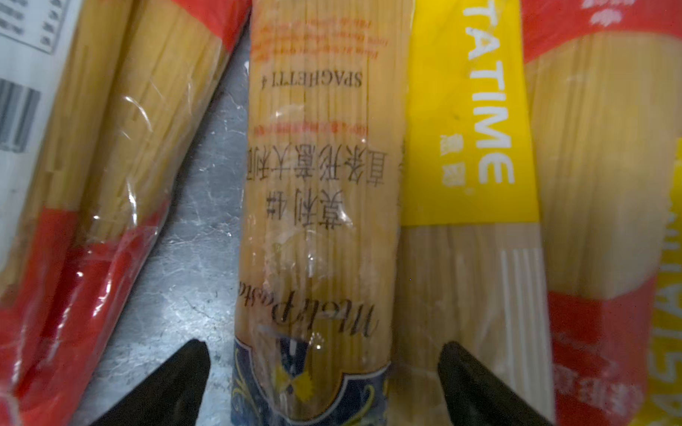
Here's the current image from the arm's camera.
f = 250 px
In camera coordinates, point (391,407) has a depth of 12 centimeters.
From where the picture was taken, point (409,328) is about 12 centimeters away.
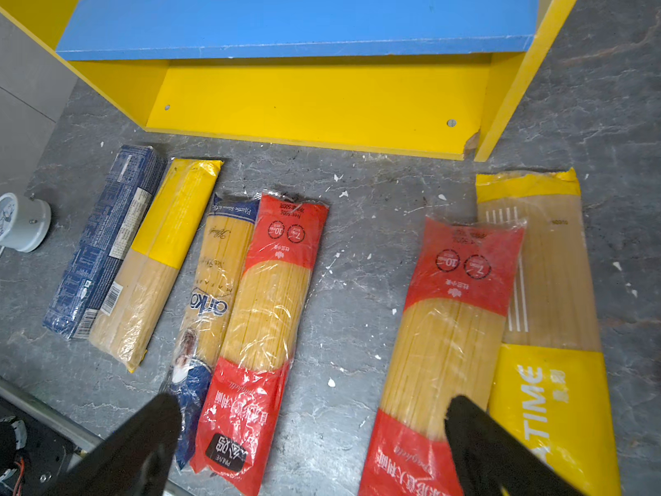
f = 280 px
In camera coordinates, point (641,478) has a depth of 23 centimeters.
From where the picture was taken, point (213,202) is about 35 centimeters away.
